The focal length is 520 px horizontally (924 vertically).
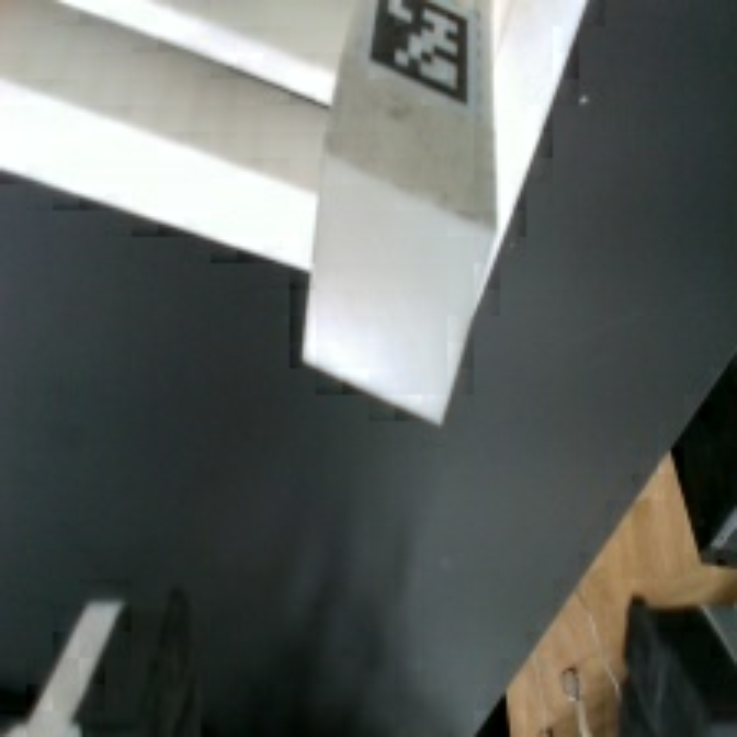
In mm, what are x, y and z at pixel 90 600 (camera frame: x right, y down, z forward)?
(-188, 89, 347)

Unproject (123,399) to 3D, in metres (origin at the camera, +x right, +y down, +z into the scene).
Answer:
(-0.125, 0.010, 0.262)

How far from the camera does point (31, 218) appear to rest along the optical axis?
0.696 feet

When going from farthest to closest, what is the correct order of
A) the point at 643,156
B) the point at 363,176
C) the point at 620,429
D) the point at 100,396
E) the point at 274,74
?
the point at 620,429, the point at 100,396, the point at 643,156, the point at 274,74, the point at 363,176

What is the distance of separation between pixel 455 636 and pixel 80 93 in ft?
1.04

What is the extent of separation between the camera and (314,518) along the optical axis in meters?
0.31

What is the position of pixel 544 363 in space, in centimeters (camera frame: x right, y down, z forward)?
(8.5, 0.0, 26.0)

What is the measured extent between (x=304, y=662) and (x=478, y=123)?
347mm

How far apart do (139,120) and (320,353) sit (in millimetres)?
95

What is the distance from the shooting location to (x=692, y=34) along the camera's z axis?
18.5 centimetres

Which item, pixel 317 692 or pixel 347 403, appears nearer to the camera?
pixel 347 403

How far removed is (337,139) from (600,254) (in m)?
0.18

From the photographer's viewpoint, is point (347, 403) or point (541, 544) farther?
point (541, 544)

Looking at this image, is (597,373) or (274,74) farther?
(597,373)

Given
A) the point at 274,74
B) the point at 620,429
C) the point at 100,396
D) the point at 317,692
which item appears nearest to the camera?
the point at 274,74

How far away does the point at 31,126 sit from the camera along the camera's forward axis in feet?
0.52

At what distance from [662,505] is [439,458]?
68.72 inches

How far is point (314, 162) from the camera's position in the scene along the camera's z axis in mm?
176

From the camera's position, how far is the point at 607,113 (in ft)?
0.65

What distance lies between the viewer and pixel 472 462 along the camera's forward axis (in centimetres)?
29.4

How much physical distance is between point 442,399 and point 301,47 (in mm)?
82

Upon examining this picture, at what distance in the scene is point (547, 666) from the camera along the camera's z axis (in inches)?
80.33

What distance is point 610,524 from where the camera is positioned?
0.33m
